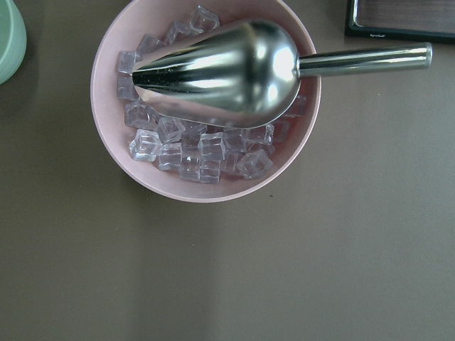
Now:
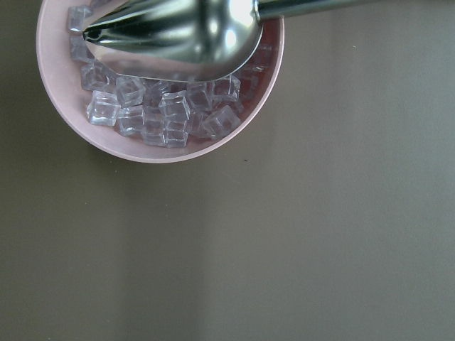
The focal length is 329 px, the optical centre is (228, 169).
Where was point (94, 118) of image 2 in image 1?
[137, 154]
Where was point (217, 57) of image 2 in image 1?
[257, 109]
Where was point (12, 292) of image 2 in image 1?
[39, 310]
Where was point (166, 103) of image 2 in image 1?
[204, 144]
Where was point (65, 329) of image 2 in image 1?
out of view
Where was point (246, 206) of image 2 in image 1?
[269, 240]
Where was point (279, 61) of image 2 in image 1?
[315, 114]
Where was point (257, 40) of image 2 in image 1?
[295, 94]
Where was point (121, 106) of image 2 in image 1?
[162, 144]
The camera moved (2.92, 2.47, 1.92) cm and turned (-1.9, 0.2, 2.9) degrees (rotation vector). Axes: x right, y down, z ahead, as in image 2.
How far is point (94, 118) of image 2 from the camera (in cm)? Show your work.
Match in image 1: (137, 154)
Lens distortion: small
With the camera's turn undone = (137, 154) rotated by (1.9, -0.2, -2.9) degrees = (135, 148)
Shift in x = 135 - 94 = 41 px
Pixels from centre = 135 - 228 = -93 px
Depth = (focal length * move right - pixels from centre * move ahead) / shift = (329 * 2.92 - (-93) * 1.92) / 41 = (960.68 - (-178.56)) / 41 = 1139.24 / 41 = 27.8 cm
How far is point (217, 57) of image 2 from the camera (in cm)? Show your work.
Match in image 1: (257, 109)
Lens distortion: small
With the camera's turn undone = (257, 109) rotated by (1.9, -0.2, -2.9) degrees = (253, 96)
Shift in y = 96 - 57 = 39 px
Pixels from centre = 96 - 169 = -73 px
Depth = (focal length * move down - pixels from centre * move ahead) / shift = (329 * 2.47 - (-73) * 1.92) / 39 = (812.63 - (-140.16)) / 39 = 952.79 / 39 = 24.4 cm
